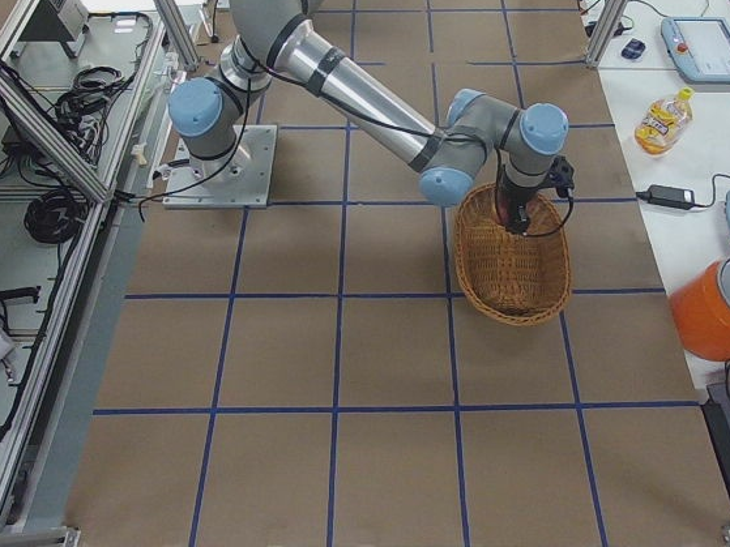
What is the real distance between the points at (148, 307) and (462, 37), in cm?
114.0
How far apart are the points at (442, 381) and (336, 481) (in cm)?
26.9
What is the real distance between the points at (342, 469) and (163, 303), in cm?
52.1
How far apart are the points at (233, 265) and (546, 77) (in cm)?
100.3
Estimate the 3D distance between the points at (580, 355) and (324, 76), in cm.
74.1
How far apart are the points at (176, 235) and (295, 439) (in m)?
0.544
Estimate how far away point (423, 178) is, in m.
0.749
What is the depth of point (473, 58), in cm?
142.1
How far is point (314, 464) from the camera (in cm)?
89.5
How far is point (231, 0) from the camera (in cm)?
70.6
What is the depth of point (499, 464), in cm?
89.3
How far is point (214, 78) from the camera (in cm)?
105.2
